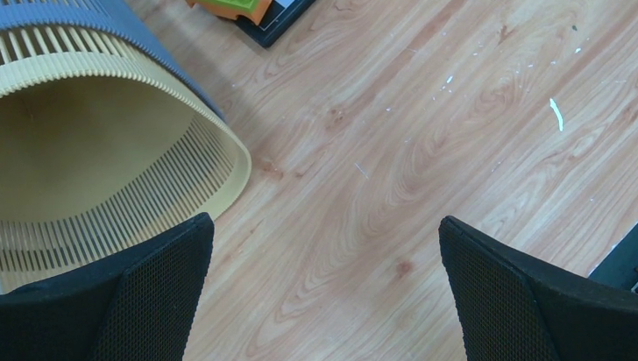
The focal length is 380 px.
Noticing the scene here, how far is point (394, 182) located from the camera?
0.376 metres

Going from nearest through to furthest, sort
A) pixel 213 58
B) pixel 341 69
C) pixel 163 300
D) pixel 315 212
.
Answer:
pixel 163 300 < pixel 315 212 < pixel 341 69 < pixel 213 58

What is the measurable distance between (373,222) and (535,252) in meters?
0.147

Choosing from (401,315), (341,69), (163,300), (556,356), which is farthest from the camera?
(341,69)

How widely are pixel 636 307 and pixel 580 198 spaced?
12.92 inches

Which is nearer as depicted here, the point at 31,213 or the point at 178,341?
the point at 178,341

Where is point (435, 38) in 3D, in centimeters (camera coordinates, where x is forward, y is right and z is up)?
(40.1, 12.6, 15.4)

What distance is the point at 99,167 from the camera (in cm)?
44.3

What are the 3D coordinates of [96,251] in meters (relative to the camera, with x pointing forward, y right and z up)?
(0.411, -0.240, -0.076)

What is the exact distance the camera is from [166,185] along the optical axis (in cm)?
42.6

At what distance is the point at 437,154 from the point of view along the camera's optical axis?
373 mm

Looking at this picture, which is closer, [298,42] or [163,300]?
[163,300]

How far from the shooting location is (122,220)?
0.424 m

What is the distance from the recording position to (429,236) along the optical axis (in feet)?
1.171

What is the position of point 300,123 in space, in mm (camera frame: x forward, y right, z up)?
(414, -20, 62)

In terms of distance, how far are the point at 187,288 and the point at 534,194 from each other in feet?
1.073

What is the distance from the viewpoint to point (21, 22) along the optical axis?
0.694ft

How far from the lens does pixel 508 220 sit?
344 mm

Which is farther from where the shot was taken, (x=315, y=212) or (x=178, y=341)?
(x=315, y=212)

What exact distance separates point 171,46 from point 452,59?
0.342 m

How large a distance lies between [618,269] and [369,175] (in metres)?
0.232

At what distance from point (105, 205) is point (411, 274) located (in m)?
0.344

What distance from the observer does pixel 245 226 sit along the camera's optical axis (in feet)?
1.315
